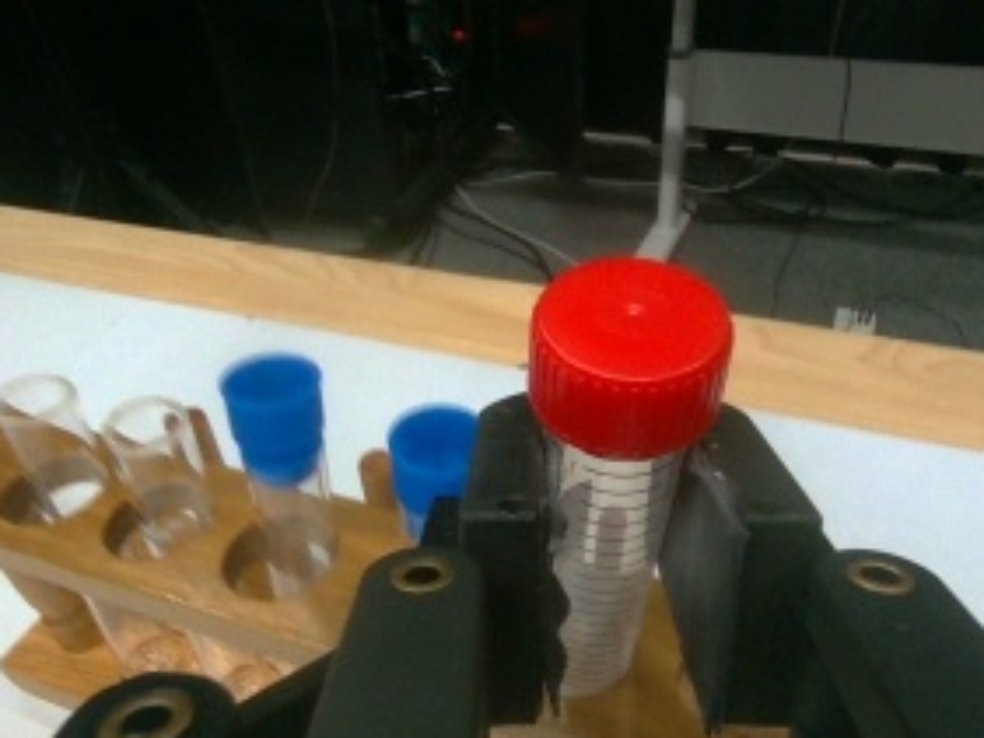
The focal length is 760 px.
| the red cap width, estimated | 0.7 in |
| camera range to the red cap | 2.6 in |
